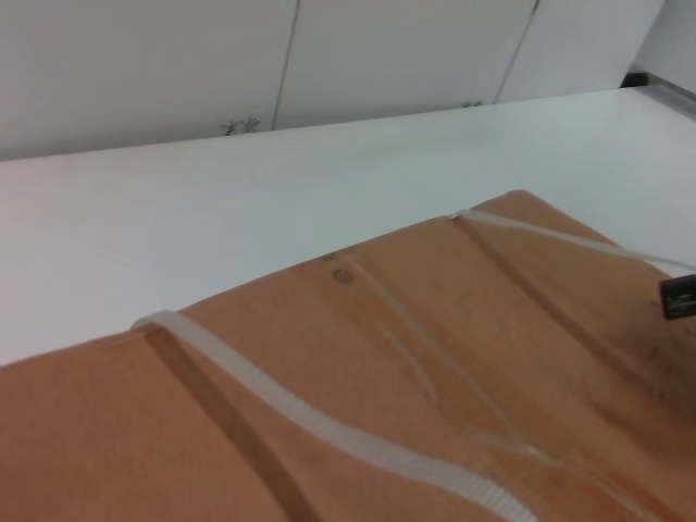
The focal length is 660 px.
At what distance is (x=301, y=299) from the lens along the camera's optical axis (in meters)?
0.411

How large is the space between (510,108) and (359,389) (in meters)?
0.557

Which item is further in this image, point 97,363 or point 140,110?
point 140,110

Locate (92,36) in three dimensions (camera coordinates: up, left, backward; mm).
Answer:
(161, 175, -474)

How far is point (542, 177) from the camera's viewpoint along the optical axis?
2.165 feet

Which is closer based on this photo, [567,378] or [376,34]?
[567,378]

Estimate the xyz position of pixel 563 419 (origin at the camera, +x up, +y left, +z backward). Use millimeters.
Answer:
(-88, -125, -376)

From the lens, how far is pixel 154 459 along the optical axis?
0.966ft

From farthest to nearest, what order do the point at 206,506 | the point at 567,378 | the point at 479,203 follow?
the point at 479,203 → the point at 567,378 → the point at 206,506

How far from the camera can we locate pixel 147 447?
0.299 metres

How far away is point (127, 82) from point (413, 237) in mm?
249

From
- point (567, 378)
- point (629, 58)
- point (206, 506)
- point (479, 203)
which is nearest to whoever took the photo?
point (206, 506)

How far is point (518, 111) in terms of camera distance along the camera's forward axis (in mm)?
808

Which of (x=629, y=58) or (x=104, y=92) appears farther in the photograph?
(x=629, y=58)

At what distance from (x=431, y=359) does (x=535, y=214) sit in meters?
0.244

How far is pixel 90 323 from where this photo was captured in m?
0.366

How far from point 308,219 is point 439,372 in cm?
17.3

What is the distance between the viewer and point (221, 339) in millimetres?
365

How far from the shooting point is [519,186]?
631 millimetres

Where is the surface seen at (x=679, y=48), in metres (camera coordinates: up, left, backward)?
(0.319, -0.499, -0.987)

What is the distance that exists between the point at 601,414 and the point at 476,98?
1.640 feet

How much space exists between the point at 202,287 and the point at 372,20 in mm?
349

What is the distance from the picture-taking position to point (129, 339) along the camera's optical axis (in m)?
0.349
